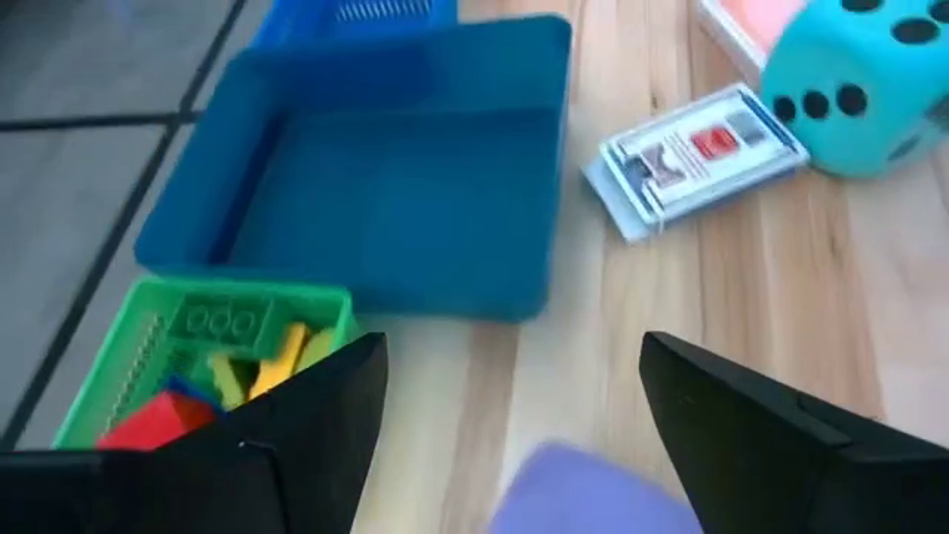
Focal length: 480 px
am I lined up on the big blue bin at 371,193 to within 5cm No.
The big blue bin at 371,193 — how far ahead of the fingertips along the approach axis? 0.254m.
